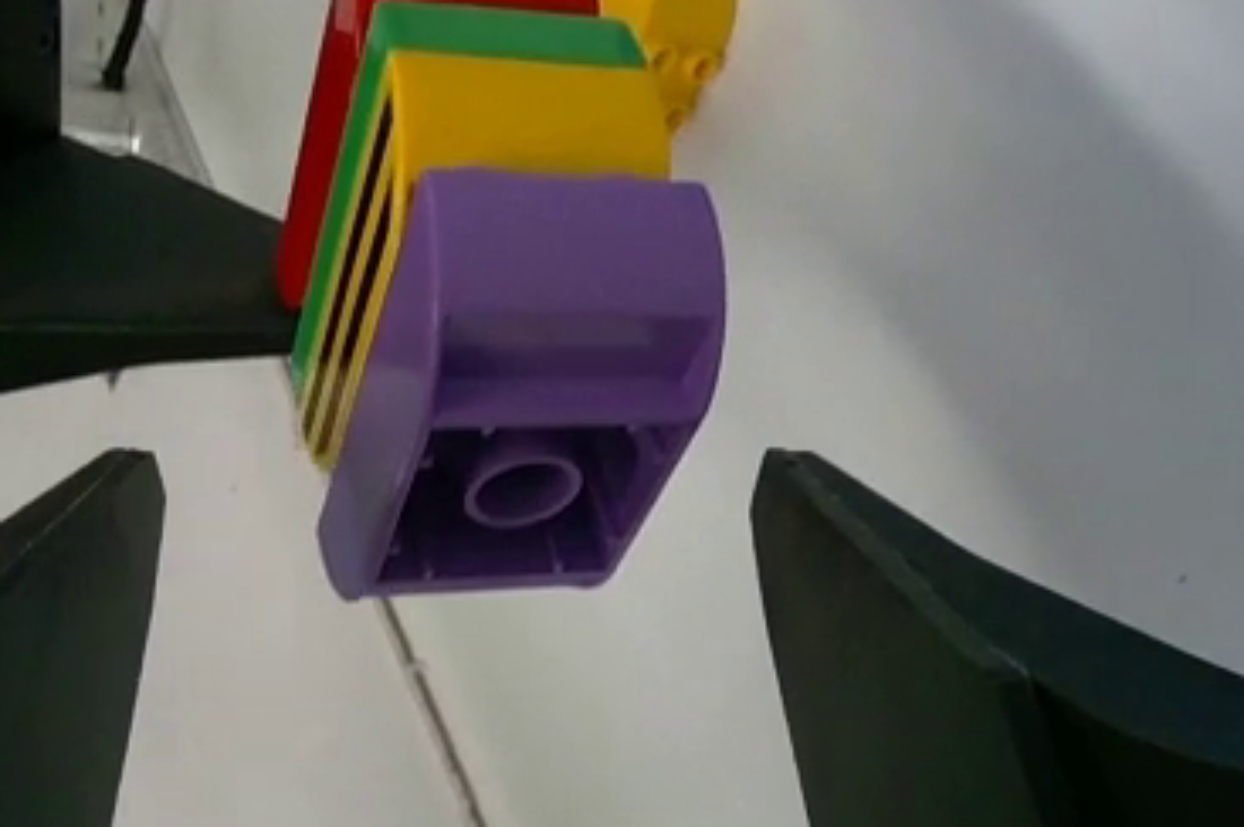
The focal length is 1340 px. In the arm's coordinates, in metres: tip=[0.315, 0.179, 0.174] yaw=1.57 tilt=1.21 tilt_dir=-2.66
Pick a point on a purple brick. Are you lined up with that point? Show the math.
Purple brick: at (540, 374)
Spot straight below the gripper: (453, 484)
Gap right in the picture ≈ 0.018 m
Gap up in the picture ≈ 0.011 m
Picture right, in the arm's axes = (cos(yaw), sin(yaw)) = (cos(1.57), sin(1.57)) = (0.001, 1.000)
Picture up, in the arm's axes = (-sin(yaw), cos(yaw)) = (-1.000, 0.001)
Move = gap right × picture right + gap up × picture up = 0.018 × (0.001, 1.000) + 0.011 × (-1.000, 0.001) = (-0.011, 0.018) m
New position = tip + move = (0.315, 0.179) + (-0.011, 0.018) = (0.304, 0.197) m
Length of the move = √((-0.011)² + 0.018²) = 0.021 m
Lined up (within 0.02 m)? 0.021 ≥ 0.02, so no
